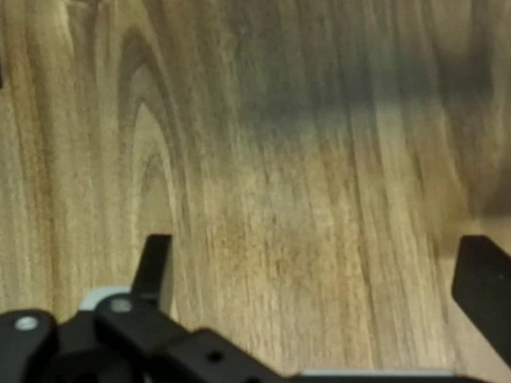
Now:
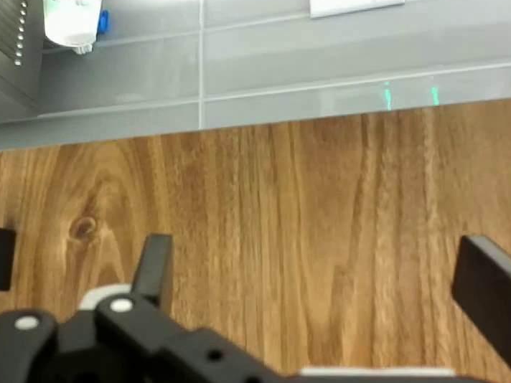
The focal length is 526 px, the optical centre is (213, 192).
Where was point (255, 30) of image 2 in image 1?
out of view
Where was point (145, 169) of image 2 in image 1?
out of view
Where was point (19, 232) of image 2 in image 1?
out of view
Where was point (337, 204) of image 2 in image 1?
out of view
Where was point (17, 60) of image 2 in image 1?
out of view
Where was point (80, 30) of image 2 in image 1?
out of view
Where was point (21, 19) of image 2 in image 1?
out of view
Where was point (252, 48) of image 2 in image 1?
out of view
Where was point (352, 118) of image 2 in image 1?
out of view
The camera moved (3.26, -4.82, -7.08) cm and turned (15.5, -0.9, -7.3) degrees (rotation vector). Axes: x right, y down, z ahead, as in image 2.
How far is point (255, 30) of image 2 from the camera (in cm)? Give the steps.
Match in image 1: out of view, so can't triangulate
Estimated depth ≈ 69.6 cm
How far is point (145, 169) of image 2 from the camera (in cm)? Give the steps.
Match in image 1: out of view, so can't triangulate
Estimated depth ≈ 28.8 cm
